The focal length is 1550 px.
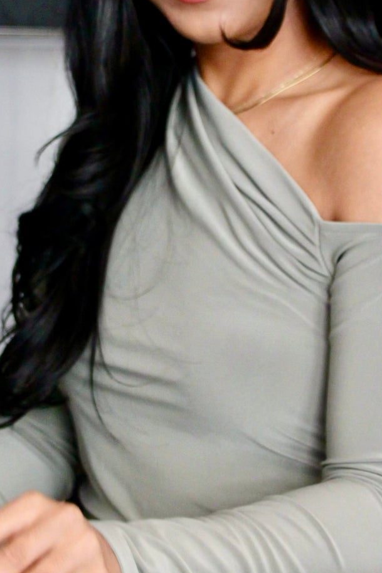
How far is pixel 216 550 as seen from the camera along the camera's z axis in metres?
1.00

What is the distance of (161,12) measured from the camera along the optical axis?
1433 mm

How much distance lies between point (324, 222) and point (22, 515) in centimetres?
46

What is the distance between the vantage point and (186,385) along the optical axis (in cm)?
126

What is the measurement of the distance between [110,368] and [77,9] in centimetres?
36

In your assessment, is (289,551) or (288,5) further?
(288,5)

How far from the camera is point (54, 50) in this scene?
3.02m

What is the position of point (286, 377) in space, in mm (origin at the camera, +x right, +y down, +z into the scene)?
(76, 72, 1236)

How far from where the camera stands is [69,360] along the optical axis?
1360mm

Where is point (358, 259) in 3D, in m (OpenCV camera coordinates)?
(0.13, -0.02, 1.17)

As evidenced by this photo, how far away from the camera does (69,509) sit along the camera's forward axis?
33.8 inches

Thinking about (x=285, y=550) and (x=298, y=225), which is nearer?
(x=285, y=550)

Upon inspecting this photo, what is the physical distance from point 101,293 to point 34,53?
1765 millimetres

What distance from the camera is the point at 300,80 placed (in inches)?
52.4

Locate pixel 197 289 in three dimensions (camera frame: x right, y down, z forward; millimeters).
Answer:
(5, 3, 1276)

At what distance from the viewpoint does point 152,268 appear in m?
1.32

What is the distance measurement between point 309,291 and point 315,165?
0.35 ft

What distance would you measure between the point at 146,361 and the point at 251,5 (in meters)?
0.31

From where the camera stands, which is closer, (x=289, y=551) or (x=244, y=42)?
(x=289, y=551)

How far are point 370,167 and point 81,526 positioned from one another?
17.3 inches

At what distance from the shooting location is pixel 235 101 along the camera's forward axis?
1384 millimetres
